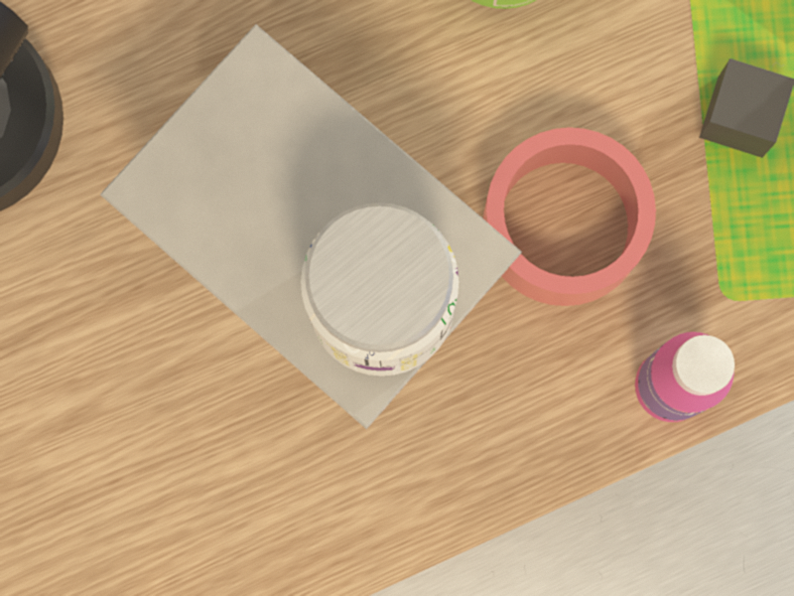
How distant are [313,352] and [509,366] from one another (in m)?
0.184

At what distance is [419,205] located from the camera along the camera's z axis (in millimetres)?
893

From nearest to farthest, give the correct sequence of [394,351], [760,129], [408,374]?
[394,351] → [408,374] → [760,129]

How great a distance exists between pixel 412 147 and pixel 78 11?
0.713ft

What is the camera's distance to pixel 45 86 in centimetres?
102.1

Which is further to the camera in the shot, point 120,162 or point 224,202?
point 120,162

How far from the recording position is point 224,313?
1.037 metres

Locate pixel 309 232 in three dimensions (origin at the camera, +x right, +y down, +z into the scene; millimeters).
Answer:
(-44, -33, 891)

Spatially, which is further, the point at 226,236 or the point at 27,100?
the point at 27,100

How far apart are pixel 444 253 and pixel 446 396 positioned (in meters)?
0.250

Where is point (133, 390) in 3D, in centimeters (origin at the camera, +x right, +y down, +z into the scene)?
(-15.4, 5.4, 103.0)

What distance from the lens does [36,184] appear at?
3.415 ft

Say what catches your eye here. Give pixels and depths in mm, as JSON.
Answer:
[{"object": "jar", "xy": [380, 288], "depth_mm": 789}]

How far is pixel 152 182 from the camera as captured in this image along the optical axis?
89.5 centimetres

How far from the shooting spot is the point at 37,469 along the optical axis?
1024 mm

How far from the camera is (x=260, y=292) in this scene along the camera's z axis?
0.887 meters

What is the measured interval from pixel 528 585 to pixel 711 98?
816 millimetres

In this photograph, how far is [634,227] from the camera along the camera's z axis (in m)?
1.005
